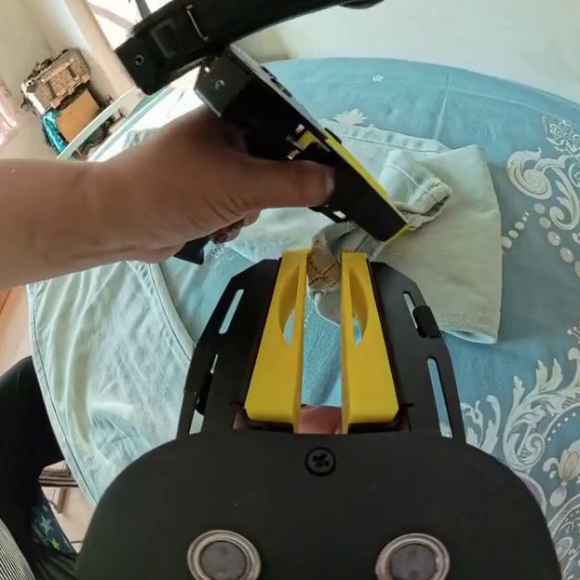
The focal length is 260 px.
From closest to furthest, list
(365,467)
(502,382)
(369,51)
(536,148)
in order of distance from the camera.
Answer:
(365,467) < (502,382) < (536,148) < (369,51)

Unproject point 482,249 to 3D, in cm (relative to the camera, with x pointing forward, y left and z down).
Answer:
(24.5, -21.8, -4.1)

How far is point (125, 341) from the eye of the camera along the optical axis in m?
0.368

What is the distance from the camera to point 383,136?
1.361 feet

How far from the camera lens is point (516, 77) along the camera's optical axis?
360mm

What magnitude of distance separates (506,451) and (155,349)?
44.7cm

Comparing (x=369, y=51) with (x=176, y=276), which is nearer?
(x=176, y=276)

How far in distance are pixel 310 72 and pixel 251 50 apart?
0.396 meters

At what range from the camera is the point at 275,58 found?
0.762 meters

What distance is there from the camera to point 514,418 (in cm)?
19.4

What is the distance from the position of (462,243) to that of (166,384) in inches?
15.98

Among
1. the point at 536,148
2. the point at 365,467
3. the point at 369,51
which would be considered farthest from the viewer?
the point at 369,51

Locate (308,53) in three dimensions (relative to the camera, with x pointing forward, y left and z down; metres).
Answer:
(0.679, -0.043, -0.817)

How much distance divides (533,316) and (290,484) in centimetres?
33.5

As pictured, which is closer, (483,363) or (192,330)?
(483,363)

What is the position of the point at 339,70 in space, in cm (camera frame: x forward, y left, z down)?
(57.4, -12.7, -62.3)

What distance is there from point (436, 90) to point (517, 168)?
29.0cm

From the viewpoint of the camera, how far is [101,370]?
0.363 m

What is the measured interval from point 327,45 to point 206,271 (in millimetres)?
827

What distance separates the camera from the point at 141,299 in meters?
0.388

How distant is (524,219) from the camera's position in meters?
0.269

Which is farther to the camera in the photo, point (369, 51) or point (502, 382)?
point (369, 51)

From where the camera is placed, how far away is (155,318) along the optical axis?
14.39 inches
